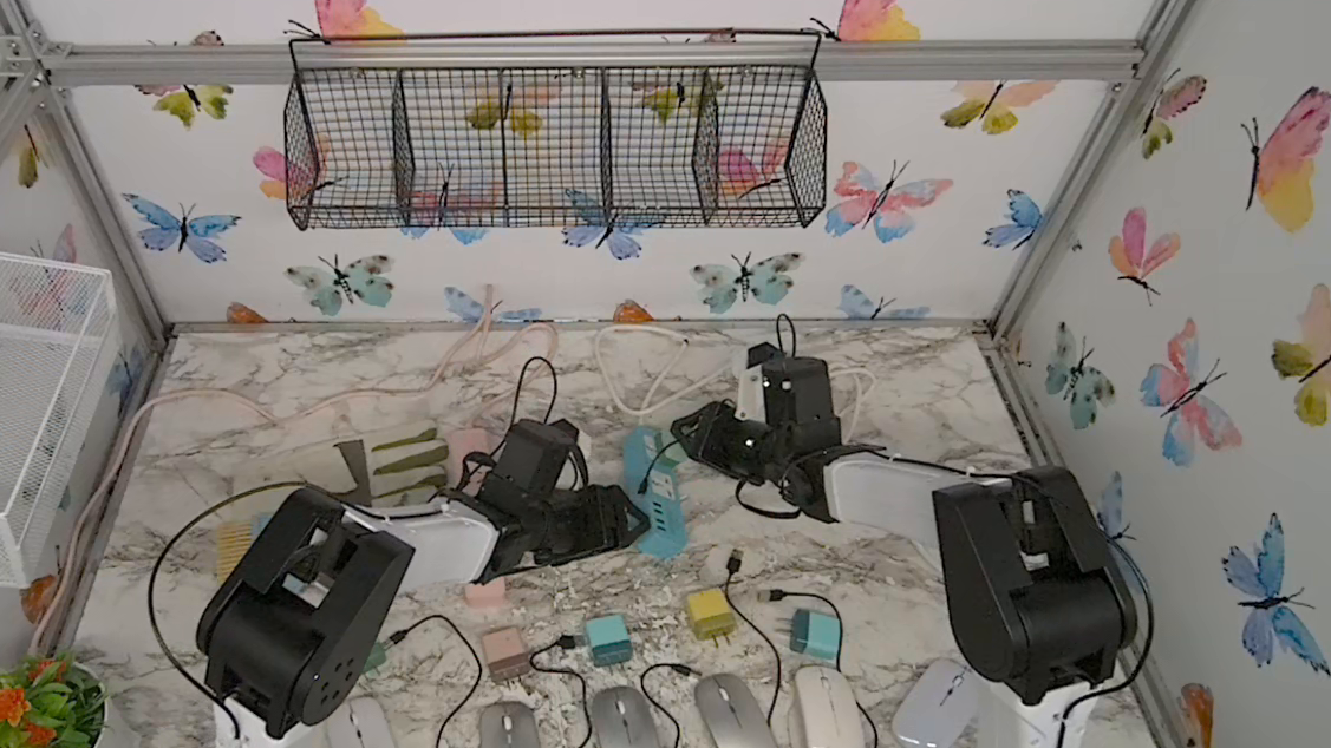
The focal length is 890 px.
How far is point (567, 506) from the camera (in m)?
0.896
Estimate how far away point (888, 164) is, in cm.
108.2
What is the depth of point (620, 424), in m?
1.131
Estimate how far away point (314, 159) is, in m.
1.028
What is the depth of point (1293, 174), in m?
0.787
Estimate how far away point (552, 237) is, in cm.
117.4
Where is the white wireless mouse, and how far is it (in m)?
(367, 743), 0.855 m
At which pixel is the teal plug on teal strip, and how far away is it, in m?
(811, 632), 0.923 m
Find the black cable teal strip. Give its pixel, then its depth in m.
(861, 708), 0.891 m
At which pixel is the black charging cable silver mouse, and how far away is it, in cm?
(566, 643), 94.0 cm
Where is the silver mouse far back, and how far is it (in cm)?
(737, 736), 86.7 cm
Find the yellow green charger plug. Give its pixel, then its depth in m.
(712, 618), 0.944 m
